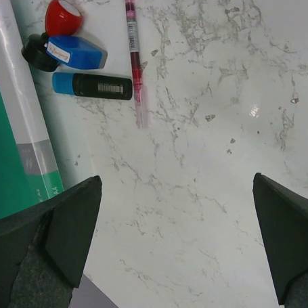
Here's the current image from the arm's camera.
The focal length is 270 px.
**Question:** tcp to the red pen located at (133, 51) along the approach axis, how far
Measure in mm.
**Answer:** 173

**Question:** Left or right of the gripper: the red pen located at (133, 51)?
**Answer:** left

